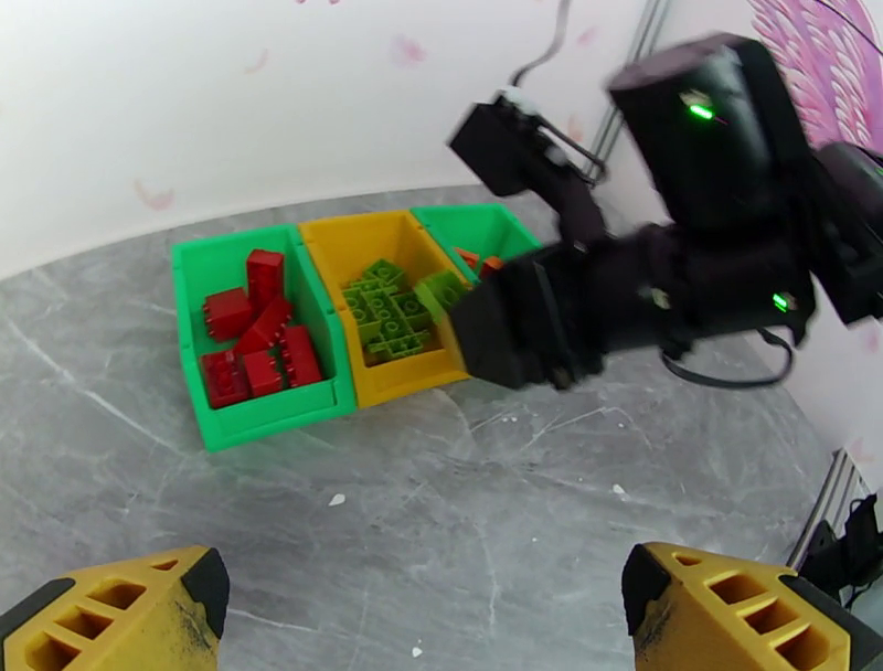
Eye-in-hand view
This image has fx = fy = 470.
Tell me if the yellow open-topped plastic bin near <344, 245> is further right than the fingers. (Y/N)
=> N
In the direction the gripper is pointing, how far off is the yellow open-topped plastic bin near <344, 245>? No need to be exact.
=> I'd say 39 cm.
